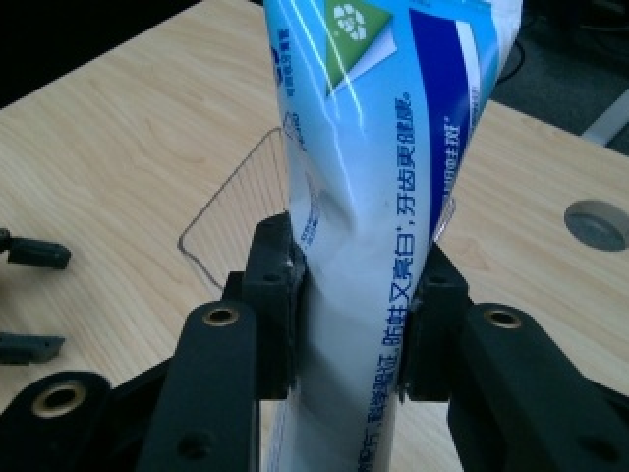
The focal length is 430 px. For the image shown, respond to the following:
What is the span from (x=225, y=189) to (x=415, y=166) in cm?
16.6

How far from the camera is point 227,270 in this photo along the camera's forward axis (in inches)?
9.99

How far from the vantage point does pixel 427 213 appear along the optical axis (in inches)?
2.93

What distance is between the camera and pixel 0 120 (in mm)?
452

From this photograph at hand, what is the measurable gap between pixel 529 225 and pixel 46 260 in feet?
1.218

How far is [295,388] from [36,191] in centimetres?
39.9

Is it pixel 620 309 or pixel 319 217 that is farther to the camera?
pixel 620 309

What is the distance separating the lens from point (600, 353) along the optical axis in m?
0.273

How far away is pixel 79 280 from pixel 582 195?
0.405 metres

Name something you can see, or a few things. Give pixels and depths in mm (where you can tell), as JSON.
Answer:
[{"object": "tube", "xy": [376, 166], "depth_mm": 72}, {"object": "clear box", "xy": [230, 221]}]

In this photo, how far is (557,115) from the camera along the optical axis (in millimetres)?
1362

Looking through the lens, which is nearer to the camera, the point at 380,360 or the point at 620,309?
the point at 380,360

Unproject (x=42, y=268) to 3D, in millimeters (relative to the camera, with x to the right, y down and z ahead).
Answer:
(-219, 26, 335)

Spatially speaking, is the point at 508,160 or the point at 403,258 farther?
the point at 508,160

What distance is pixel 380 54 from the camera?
7.0cm

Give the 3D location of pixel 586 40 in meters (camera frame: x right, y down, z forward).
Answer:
(0.995, -0.716, 1.582)

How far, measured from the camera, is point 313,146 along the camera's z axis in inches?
2.92

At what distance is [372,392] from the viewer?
0.271ft
